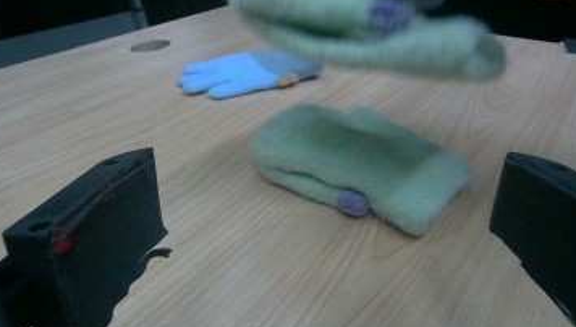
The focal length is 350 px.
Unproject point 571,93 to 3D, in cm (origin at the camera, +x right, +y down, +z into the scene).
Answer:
(23.5, -5.8, 28.3)

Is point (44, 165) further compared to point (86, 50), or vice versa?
point (86, 50)

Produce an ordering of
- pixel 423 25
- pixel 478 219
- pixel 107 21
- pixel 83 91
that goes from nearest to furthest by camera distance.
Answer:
1. pixel 423 25
2. pixel 478 219
3. pixel 83 91
4. pixel 107 21

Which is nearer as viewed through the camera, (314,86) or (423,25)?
(423,25)

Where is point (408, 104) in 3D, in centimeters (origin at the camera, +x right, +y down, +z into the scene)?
(9.8, -4.8, 28.1)

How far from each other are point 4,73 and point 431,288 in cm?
48.2

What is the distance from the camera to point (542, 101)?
275 millimetres

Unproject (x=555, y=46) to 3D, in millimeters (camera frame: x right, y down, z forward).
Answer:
(298, -130, 379)

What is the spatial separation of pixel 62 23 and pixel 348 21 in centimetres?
171.7

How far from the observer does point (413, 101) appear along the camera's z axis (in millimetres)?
284

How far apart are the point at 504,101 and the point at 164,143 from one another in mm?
266

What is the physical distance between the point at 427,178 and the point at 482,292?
0.185ft

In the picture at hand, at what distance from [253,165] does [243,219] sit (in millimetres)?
47

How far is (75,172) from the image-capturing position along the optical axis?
22.9 centimetres

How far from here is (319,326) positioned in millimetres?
138

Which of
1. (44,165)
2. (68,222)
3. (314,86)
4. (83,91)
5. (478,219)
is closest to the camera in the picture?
(68,222)

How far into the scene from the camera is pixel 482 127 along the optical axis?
0.25 metres

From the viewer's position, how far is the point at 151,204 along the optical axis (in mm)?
85

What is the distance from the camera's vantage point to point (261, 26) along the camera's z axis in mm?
146

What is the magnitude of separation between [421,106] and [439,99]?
0.02 metres

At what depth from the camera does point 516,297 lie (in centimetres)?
14.2

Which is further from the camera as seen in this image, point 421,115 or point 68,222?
point 421,115

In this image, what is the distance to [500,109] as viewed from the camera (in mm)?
267
